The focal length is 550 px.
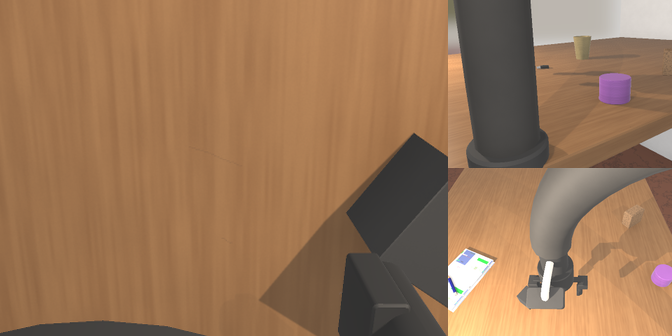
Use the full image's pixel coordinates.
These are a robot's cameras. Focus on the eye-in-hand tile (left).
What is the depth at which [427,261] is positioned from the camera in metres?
0.198

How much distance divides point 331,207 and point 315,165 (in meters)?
0.021

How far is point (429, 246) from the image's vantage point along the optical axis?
0.196 m

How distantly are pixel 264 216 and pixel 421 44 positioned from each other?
3.66 inches

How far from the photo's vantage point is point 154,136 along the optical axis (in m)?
0.223

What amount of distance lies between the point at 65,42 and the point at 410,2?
0.133m

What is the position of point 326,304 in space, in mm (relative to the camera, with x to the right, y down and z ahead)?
(47, 63, 252)

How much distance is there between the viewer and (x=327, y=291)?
250mm

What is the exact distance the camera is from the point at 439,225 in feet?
0.634

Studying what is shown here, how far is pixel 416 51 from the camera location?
0.217 metres

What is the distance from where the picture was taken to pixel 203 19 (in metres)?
0.209

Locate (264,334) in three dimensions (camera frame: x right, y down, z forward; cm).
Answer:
(1.9, 7.8, 25.6)

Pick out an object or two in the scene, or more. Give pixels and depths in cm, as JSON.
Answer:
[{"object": "block", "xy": [437, 226], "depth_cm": 19.3}]

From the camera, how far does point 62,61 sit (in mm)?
211

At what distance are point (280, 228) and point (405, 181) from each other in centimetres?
5.6
